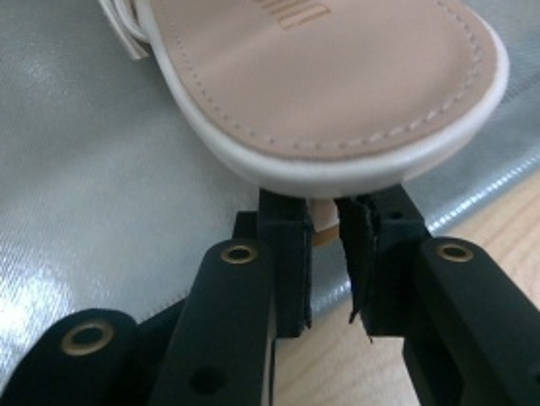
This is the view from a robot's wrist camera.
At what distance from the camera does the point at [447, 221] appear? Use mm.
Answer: I'd estimate 140 millimetres.
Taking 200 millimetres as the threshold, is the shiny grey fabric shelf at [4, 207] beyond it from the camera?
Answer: no
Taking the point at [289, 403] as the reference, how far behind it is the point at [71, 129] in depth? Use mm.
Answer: About 28 millimetres.
